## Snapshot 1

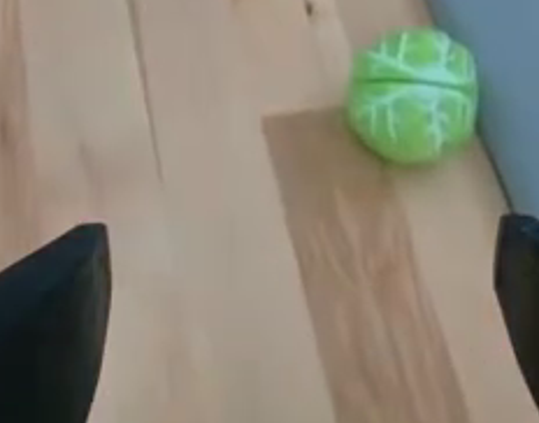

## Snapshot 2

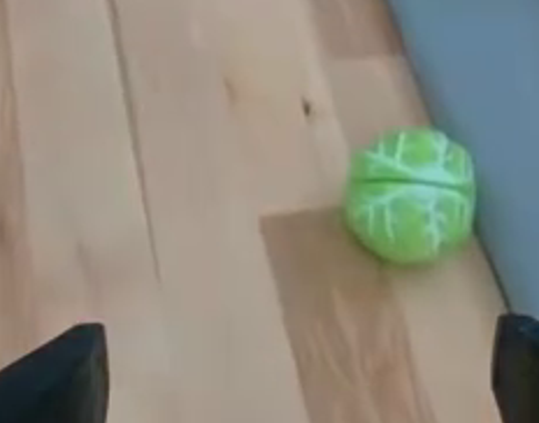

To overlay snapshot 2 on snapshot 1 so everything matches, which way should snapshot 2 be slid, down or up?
up
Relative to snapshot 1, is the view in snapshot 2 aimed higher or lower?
higher
